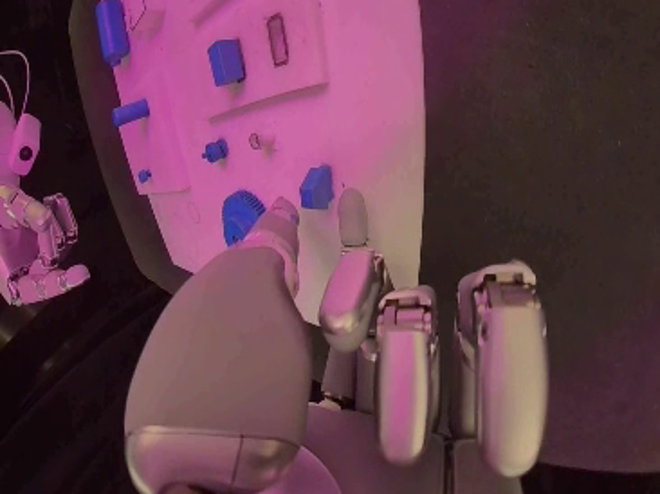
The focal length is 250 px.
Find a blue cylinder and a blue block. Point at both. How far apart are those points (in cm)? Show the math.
Blue cylinder: pixel (137, 110), depth ≈ 20.2 cm
Blue block: pixel (228, 62), depth ≈ 13.3 cm
Difference across the image ≈ 13.5 cm
Depth difference = 20.2 - 13.3 = 6.9 cm
Total distance = √(difference across the image² + depth difference²) = √(13.5² + 6.9²) = 15.2 cm
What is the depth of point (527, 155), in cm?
9.4
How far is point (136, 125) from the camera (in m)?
0.242
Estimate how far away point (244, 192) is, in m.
0.208
